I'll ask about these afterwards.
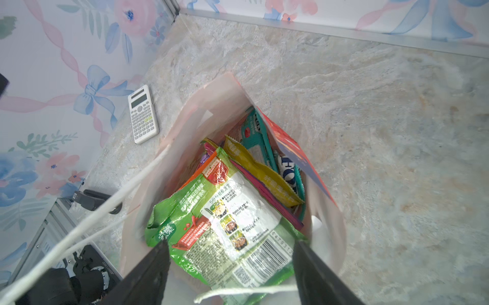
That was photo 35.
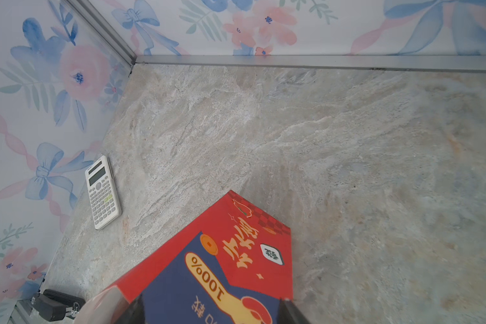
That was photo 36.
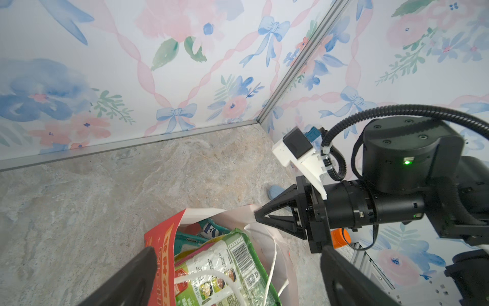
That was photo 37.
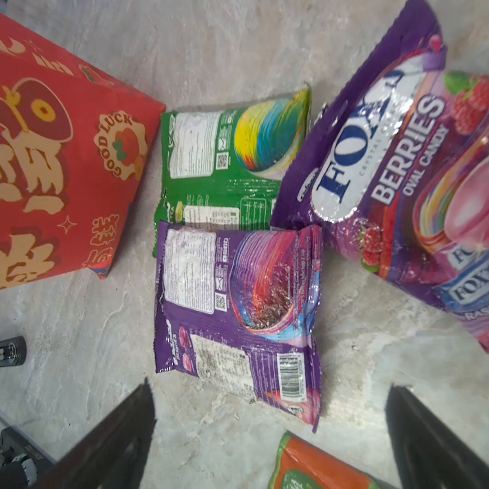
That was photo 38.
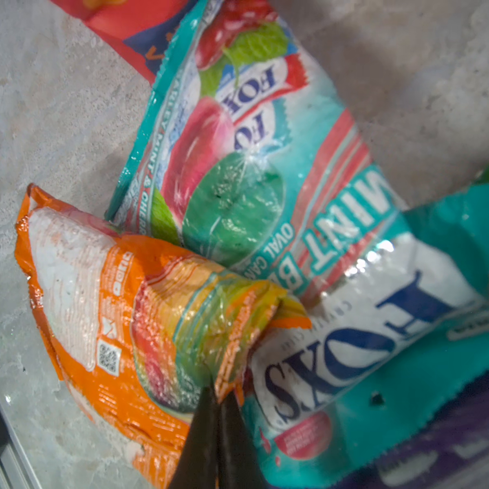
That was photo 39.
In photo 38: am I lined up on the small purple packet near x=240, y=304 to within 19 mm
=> nope
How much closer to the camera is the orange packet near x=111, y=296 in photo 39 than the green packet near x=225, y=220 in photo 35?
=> 72 mm
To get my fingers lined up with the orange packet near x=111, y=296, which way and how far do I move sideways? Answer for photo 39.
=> left: 39 mm
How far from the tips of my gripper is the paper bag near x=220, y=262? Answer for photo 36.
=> 81 mm
